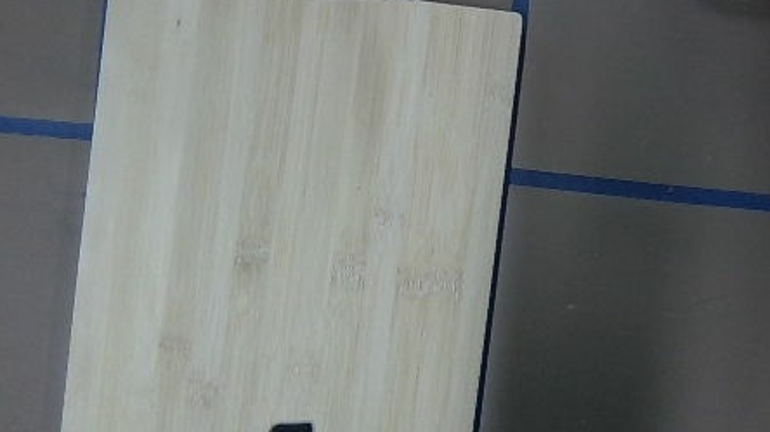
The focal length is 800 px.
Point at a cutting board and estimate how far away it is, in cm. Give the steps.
Pixel: (299, 162)
Opposite edges: (83, 245), (487, 293)
Size in pixels = sqrt((487 - 83)^2 + (293 - 245)^2) = 407 px
True size: about 24.1 cm
Distance from the camera = focal length * true size / size in pixels = 800 * 24.1 / 407 = 47.4 cm
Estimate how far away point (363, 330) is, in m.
0.472
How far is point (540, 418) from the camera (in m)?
0.482
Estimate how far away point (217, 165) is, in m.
0.471
